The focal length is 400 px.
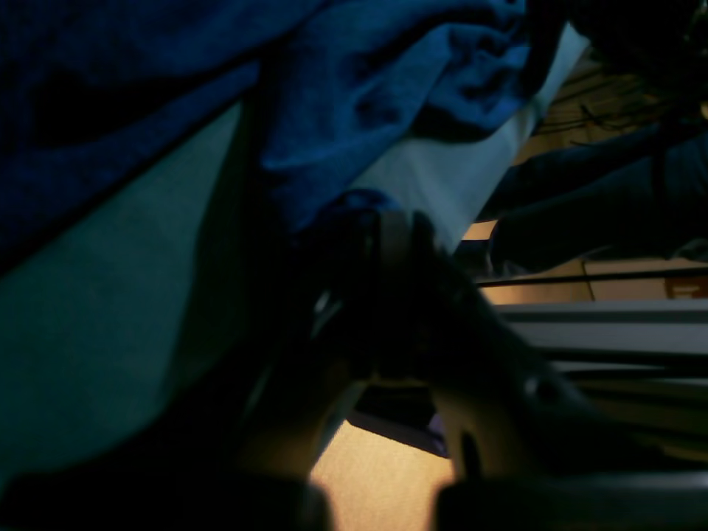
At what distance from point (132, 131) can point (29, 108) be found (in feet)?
0.074

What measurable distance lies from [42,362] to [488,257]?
0.981 meters

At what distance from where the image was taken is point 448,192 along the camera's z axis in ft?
0.751

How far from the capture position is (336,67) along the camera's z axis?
0.499 feet

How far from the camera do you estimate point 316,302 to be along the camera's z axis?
84 mm

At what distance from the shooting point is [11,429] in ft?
0.320

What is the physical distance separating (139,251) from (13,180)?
3.1cm

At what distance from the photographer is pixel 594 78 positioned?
2.508 feet

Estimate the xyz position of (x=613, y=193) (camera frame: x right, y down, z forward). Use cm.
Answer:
(50.6, -14.0, 73.8)

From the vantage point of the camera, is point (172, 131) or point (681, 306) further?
point (681, 306)

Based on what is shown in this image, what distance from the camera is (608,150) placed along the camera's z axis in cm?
81.3

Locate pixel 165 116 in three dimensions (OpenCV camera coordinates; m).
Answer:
(-0.054, -0.043, 0.121)

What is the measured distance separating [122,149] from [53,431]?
2.89 inches

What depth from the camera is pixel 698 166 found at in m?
0.622

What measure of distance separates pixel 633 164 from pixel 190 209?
871mm

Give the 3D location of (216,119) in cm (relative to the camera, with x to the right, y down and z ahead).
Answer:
(-4.4, -4.7, 13.5)

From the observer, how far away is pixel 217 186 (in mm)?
134

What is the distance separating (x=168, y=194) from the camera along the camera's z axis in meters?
0.124

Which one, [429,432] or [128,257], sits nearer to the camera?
[128,257]

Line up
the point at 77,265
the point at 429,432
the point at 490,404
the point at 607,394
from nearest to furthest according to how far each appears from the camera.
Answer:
the point at 490,404 → the point at 77,265 → the point at 607,394 → the point at 429,432

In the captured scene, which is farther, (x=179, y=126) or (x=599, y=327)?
(x=599, y=327)

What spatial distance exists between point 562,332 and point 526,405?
0.200m

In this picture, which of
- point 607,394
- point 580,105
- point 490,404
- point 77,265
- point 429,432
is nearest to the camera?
point 490,404
